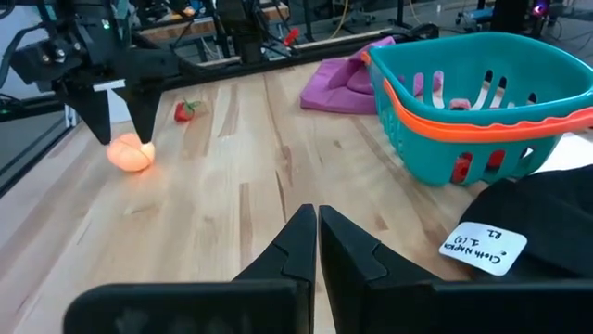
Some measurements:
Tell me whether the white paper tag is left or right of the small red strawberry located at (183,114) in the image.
Right

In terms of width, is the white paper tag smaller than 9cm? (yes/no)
Yes

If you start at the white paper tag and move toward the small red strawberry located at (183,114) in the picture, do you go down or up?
Up

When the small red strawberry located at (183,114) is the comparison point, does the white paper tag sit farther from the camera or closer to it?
Closer

